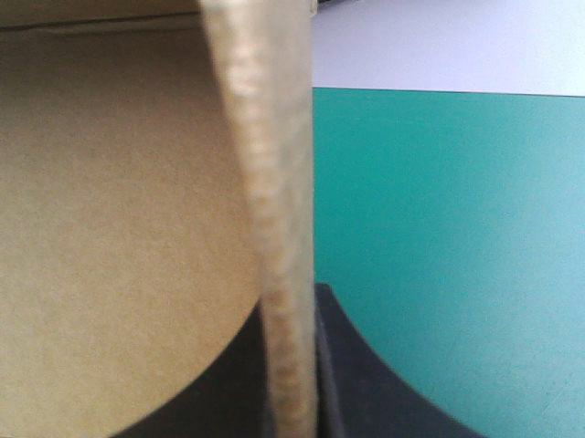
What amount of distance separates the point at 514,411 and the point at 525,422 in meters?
0.01

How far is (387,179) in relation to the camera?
0.55 metres

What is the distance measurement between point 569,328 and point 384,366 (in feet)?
1.24

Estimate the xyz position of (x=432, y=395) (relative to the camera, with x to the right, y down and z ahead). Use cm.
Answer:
(12.5, 17.5, 40.2)

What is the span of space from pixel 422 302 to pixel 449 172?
15.5 centimetres

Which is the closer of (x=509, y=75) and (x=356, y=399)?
(x=356, y=399)

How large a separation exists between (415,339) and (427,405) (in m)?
0.39

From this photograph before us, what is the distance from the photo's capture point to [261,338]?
3.52 inches

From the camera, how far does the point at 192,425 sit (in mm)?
61

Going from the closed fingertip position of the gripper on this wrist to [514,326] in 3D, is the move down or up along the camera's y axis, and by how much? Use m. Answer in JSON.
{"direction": "down", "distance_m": 0.081}

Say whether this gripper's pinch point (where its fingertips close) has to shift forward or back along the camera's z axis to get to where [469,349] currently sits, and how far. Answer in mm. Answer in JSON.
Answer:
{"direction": "forward", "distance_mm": 285}

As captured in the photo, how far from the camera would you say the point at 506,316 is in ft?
1.34

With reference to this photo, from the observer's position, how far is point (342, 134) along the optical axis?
62.2cm

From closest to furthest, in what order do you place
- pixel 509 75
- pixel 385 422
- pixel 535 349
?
1. pixel 385 422
2. pixel 535 349
3. pixel 509 75

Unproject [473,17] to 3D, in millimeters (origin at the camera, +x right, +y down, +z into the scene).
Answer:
(243, -242, 612)

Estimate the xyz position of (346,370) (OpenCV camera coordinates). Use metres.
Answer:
(0.010, 0.030, 0.079)

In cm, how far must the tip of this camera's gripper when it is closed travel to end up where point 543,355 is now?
34.6

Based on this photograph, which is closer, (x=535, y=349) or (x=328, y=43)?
(x=535, y=349)

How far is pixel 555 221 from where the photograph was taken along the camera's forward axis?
1.410ft

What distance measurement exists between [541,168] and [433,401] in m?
0.25

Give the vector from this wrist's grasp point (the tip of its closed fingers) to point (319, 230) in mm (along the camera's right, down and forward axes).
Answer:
(33, 8, 431)

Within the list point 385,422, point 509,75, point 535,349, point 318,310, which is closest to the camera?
point 385,422

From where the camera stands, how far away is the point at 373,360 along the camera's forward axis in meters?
0.08

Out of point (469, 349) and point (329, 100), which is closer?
point (469, 349)

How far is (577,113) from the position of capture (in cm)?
47.5

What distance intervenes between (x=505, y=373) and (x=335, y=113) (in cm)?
39.7

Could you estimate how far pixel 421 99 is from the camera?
1.926ft
